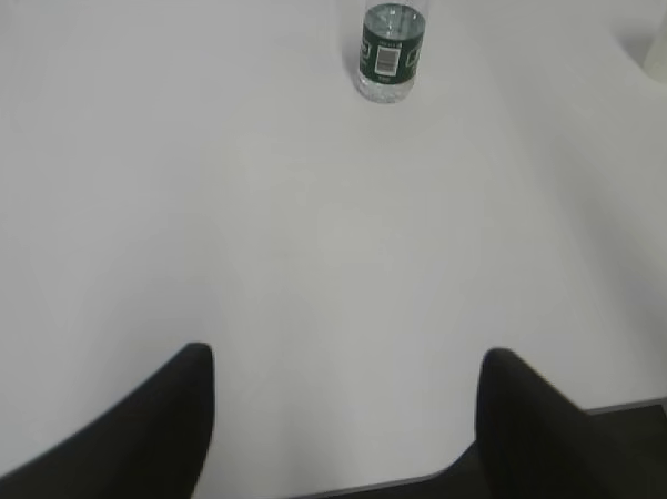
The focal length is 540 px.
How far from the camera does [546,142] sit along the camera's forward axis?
0.531 m

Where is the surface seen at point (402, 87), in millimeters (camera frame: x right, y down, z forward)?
(70, -165, 546)

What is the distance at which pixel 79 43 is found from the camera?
2.033ft

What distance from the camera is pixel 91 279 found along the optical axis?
0.429 metres

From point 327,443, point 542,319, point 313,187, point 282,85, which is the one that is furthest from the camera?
point 282,85

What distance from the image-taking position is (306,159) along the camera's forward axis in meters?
0.513

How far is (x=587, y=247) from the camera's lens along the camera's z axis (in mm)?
453

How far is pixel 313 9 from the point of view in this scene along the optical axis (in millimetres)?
672

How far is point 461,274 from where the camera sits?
1.432 ft

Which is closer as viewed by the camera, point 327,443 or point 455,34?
point 327,443

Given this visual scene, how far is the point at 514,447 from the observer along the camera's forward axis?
0.331 feet

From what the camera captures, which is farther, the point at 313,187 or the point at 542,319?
the point at 313,187

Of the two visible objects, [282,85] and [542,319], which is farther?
[282,85]

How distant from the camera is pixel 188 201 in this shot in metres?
0.479

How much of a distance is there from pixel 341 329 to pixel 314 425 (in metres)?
0.072

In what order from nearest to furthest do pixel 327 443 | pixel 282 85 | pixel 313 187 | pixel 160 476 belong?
pixel 160 476, pixel 327 443, pixel 313 187, pixel 282 85

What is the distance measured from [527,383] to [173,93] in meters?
0.542

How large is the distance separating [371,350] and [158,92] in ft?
1.184

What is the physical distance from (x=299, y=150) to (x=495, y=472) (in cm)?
43.8

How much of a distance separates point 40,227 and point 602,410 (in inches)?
17.76

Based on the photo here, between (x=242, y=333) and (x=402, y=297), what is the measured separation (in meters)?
0.124

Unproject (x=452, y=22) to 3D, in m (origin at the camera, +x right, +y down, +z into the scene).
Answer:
(0.145, -0.277, 0.657)

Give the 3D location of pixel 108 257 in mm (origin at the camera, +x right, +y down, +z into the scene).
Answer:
(-180, 6, 442)
